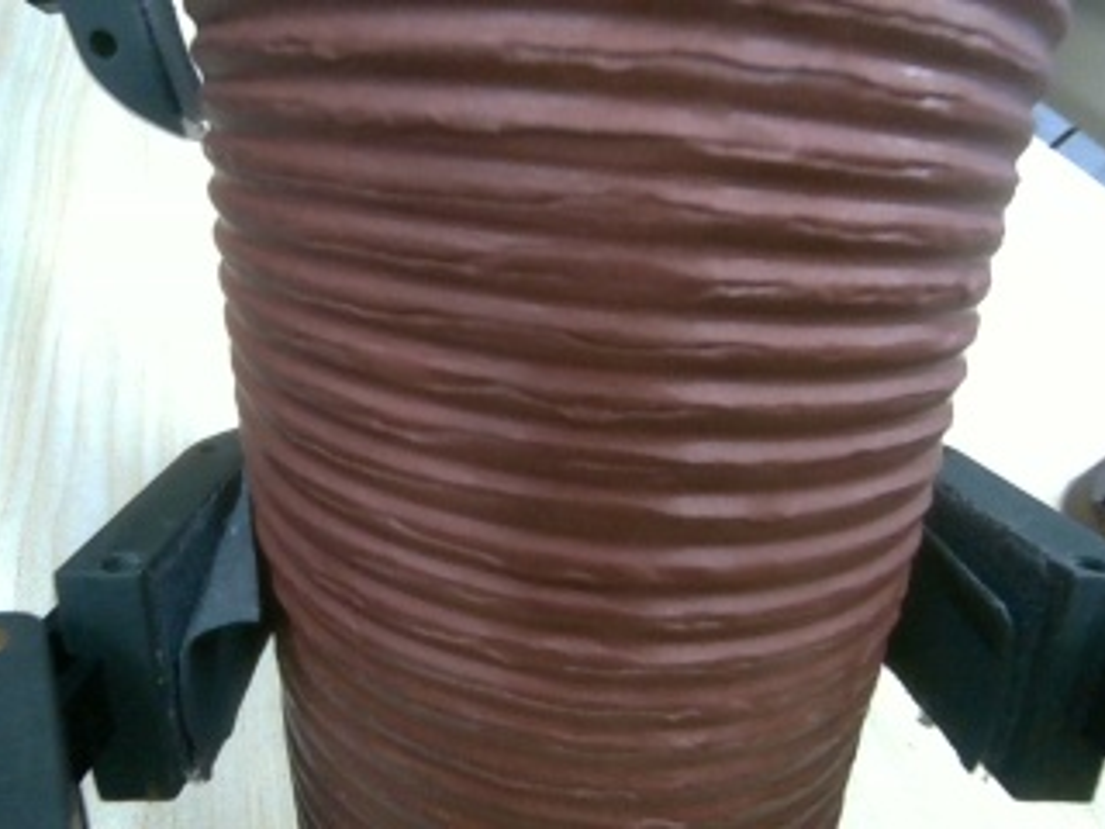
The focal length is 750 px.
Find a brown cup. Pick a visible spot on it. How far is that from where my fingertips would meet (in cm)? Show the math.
Where the fingertips would meet: pixel (551, 458), depth ≈ 11.2 cm
Brown cup: pixel (609, 430), depth ≈ 4.6 cm
Ahead = object depth - fingertip depth = 4.6 - 11.2 = -6.6 cm
Right of the fingertips ≈ -0.2 cm
Down from the fingertips ≈ -0.6 cm
Distance = √(ahead² + right² + down²) = √((-6.6)² + (-0.2)² + (-0.6)²) = 6.6 cm
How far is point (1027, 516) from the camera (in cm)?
6.5
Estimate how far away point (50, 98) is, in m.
0.279
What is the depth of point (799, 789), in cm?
6.0
